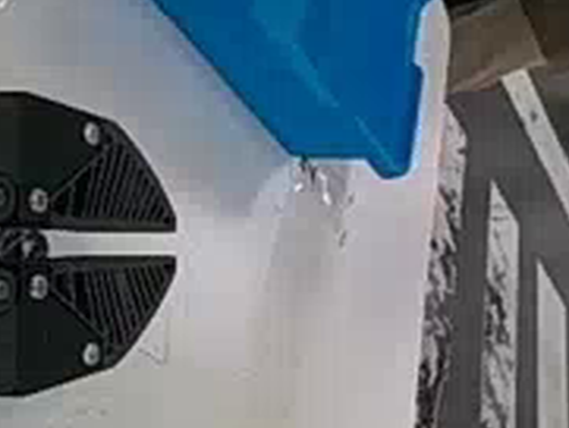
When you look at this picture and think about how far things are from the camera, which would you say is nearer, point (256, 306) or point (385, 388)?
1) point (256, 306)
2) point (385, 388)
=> 1) point (256, 306)
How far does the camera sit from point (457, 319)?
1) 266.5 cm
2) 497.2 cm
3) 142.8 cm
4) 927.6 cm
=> 1) 266.5 cm
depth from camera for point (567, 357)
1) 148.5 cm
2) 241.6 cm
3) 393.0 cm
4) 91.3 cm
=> 3) 393.0 cm
